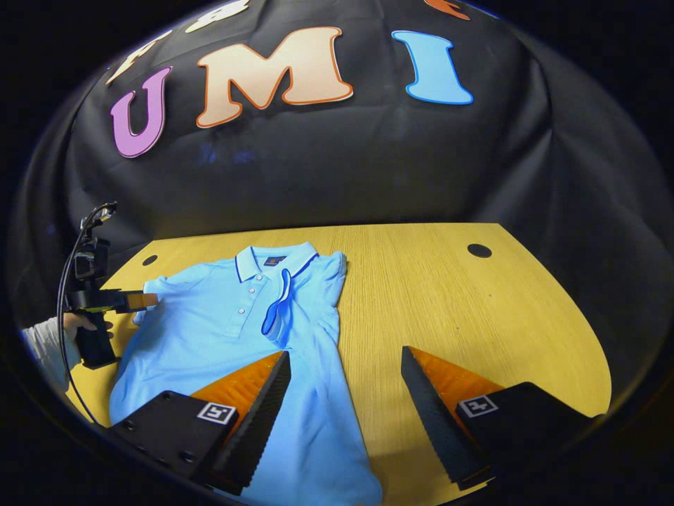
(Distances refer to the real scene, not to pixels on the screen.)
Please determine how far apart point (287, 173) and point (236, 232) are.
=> They're about 0.236 m apart.
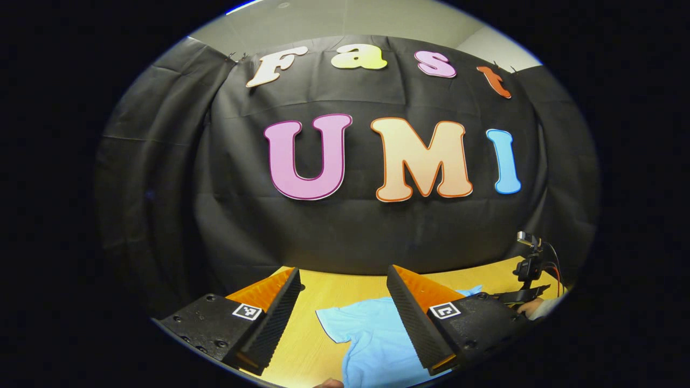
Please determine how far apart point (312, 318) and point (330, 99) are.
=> They're about 0.760 m apart.
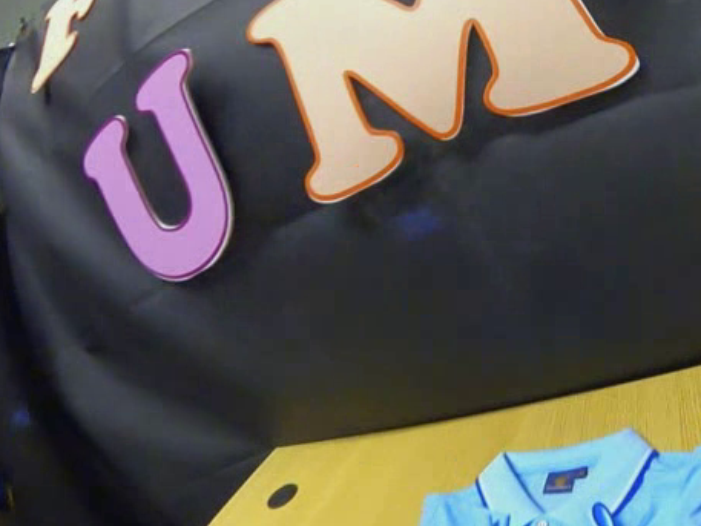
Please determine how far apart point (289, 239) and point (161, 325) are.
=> They're about 0.272 m apart.
